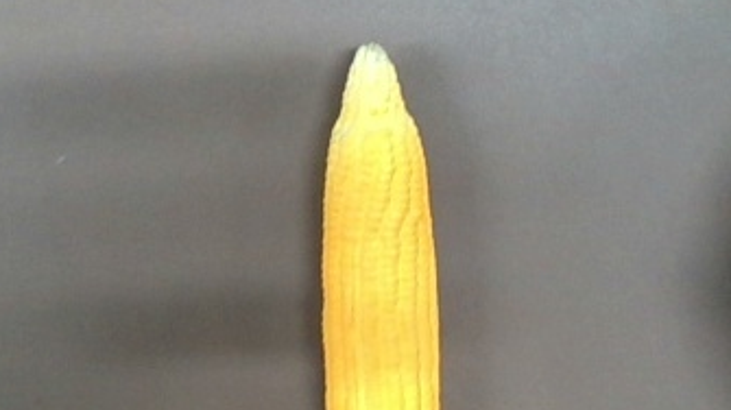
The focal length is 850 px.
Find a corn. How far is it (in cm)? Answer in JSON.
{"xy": [382, 291], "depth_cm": 34.3}
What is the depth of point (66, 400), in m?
0.412
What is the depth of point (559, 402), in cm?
40.0
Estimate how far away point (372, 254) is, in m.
0.340
